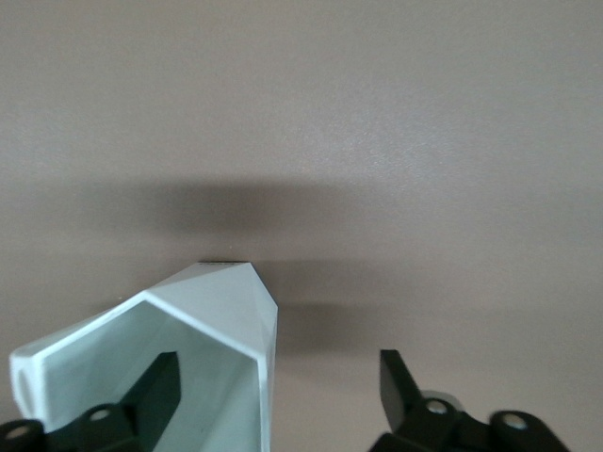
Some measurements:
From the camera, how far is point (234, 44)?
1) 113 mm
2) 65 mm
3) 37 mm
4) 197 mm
4
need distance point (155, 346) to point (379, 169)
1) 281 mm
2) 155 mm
2
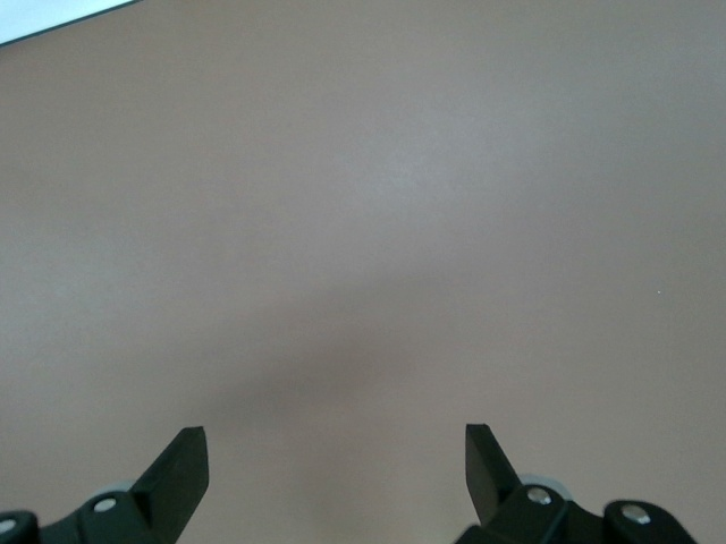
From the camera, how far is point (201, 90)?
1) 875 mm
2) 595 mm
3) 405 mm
2
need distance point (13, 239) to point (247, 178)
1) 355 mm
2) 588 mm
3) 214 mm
1
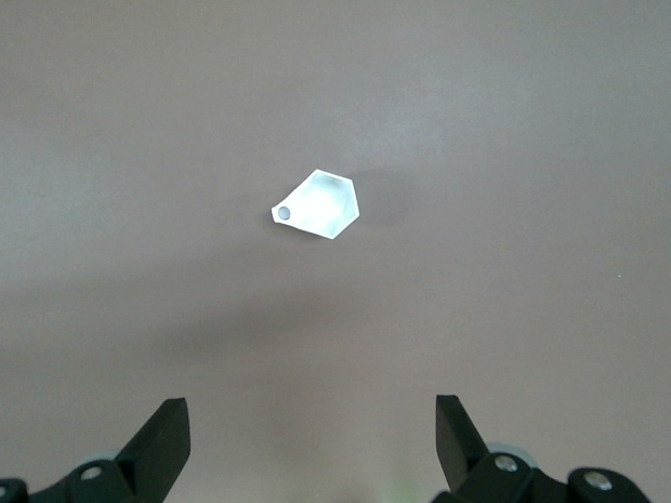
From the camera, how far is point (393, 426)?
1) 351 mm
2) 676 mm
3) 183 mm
2
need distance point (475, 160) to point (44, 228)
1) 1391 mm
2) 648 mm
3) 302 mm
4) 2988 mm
2
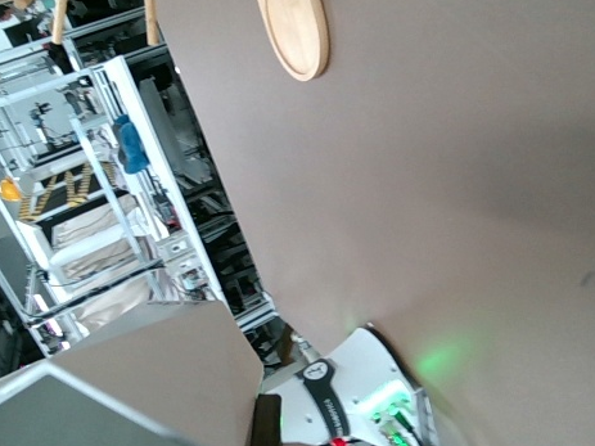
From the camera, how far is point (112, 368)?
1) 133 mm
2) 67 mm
1
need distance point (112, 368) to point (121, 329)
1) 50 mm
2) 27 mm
2
